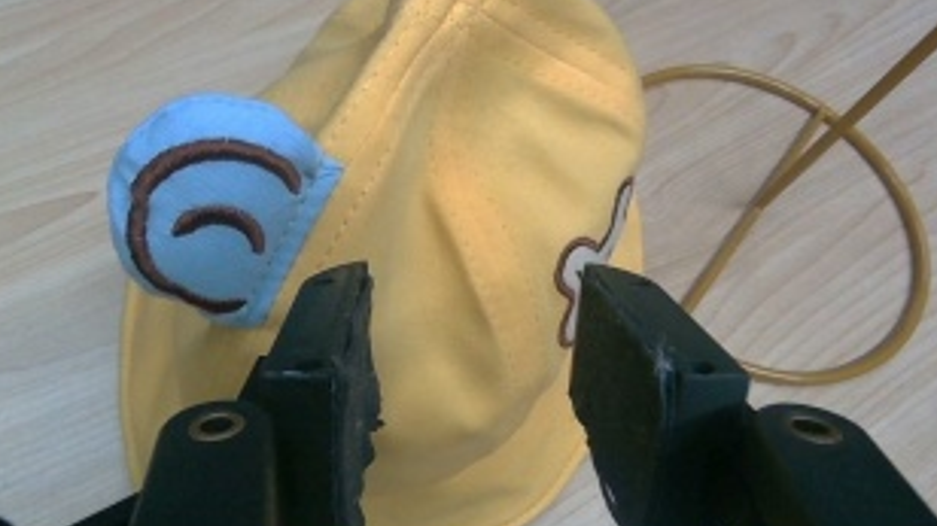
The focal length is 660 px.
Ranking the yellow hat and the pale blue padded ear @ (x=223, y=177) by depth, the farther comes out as the yellow hat.
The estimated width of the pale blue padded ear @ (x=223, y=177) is 0.037m.
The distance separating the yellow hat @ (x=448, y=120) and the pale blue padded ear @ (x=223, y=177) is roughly 0.061m.
